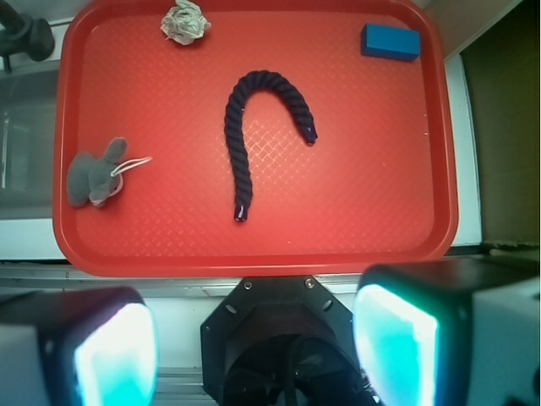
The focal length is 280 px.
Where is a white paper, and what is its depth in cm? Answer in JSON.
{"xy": [186, 23], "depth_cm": 26.7}
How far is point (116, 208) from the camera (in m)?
0.28
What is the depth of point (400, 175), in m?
0.29
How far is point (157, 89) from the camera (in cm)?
28.7
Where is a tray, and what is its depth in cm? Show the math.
Position in the image: (253, 249)
Edge pixels: (56, 138), (451, 138)
Span in pixels = 451 - 56 = 395 px
True span: about 41.0 cm
Distance from the camera = focal length * true span / span in pixels = 280 * 41.0 / 395 = 29.1 cm
